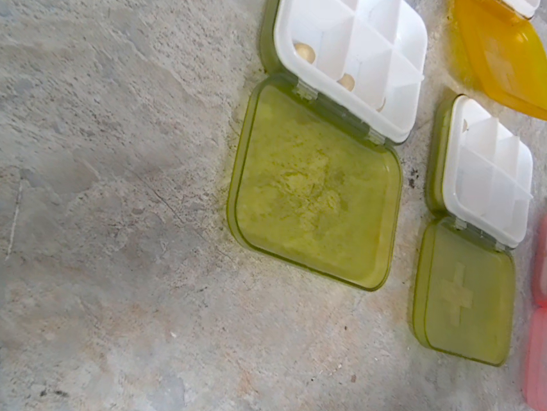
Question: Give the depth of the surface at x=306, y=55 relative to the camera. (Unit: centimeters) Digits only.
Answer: 19

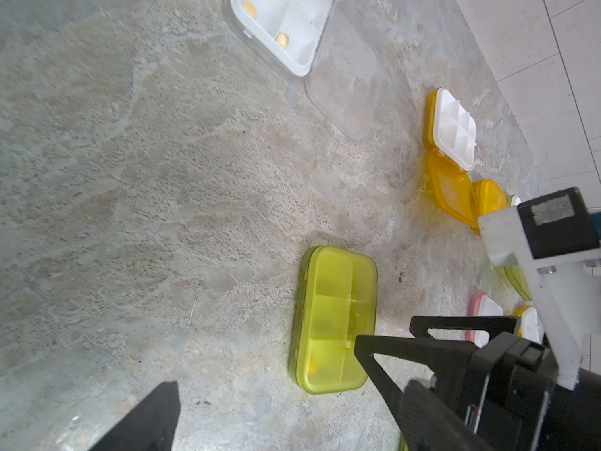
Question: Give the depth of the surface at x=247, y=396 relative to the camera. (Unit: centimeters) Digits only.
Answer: 16

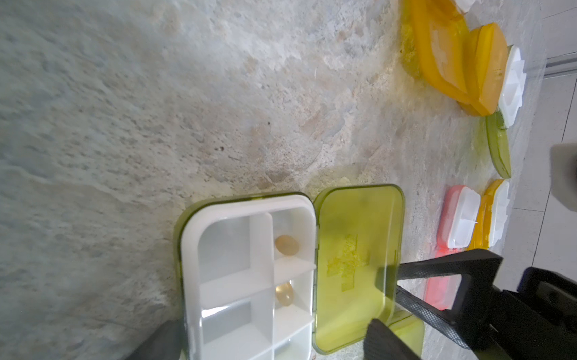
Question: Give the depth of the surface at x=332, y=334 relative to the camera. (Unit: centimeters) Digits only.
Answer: 15

